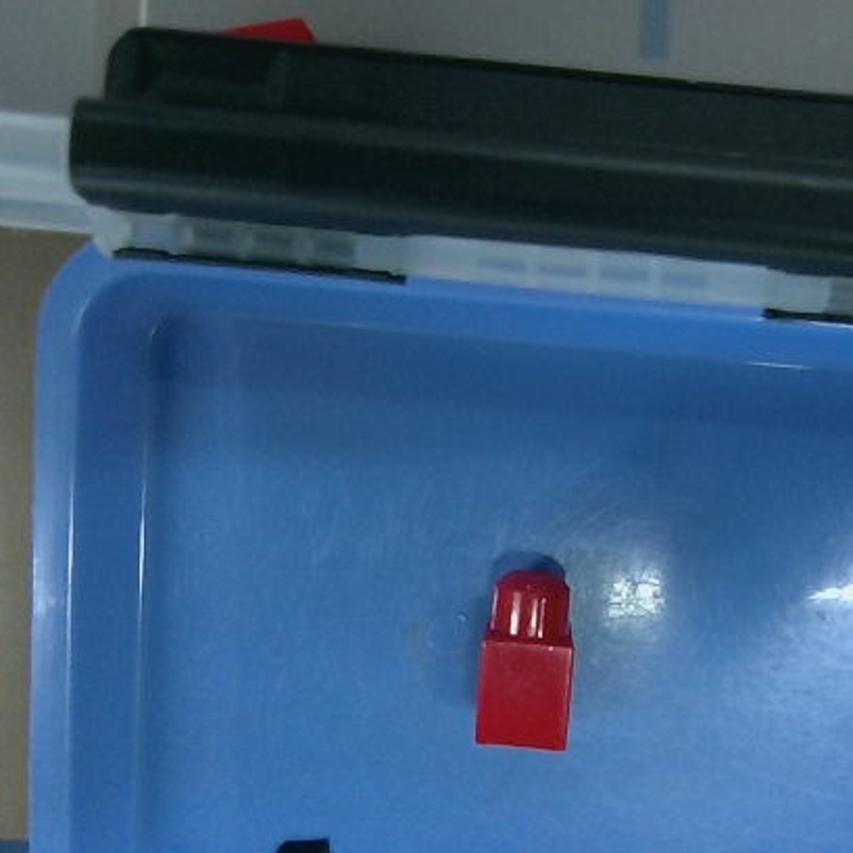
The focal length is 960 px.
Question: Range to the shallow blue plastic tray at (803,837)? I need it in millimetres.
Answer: 361 millimetres from the camera.

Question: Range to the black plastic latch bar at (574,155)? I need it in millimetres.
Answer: 166 millimetres from the camera.

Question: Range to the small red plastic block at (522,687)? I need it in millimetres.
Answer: 318 millimetres from the camera.

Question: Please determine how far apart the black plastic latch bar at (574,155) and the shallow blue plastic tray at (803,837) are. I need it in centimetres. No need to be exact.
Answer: About 28 centimetres apart.

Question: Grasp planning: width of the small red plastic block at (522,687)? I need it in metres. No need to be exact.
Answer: 0.03 metres wide.

